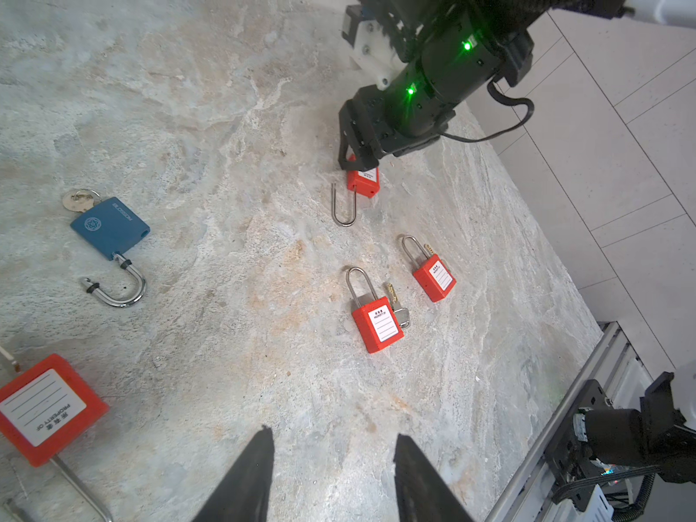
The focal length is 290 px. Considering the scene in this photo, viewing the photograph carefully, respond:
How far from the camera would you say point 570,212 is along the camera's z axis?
654mm

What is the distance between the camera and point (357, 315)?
30.6 centimetres

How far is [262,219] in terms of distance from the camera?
303 millimetres

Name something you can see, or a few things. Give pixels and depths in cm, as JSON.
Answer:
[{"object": "open red padlock", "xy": [363, 181], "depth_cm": 37.9}, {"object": "blue padlock", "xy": [110, 225], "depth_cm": 21.6}, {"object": "shackle", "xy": [344, 208], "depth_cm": 36.9}]

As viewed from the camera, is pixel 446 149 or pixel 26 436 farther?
pixel 446 149

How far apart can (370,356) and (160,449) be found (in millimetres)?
194

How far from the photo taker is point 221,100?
0.338 metres

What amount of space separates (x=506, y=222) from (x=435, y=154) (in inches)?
7.20

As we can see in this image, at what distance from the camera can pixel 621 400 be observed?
50.9 centimetres

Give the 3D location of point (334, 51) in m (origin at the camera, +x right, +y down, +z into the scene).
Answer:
(-0.024, -0.323, 0.502)

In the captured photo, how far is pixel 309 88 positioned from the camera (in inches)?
16.86

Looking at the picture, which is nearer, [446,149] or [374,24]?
[374,24]

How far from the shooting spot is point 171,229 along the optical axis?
25.2 cm

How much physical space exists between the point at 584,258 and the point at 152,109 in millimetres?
800

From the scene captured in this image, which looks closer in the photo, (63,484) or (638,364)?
(63,484)

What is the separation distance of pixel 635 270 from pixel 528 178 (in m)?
0.261

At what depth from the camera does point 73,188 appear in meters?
0.226

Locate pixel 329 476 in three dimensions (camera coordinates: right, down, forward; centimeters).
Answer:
(-1.6, 17.0, 23.7)
